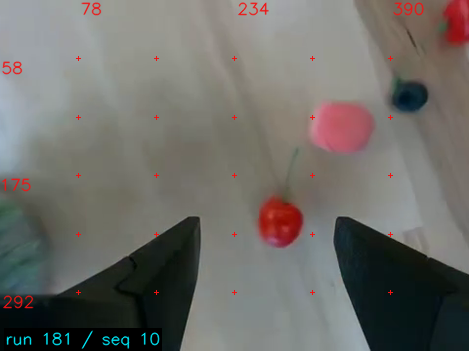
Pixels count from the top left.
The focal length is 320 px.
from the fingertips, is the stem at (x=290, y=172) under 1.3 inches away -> No.
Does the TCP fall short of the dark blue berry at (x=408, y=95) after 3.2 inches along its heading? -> No.
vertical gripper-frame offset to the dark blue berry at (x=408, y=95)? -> 1.6 inches up.
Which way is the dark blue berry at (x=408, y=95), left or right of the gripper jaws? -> Right.
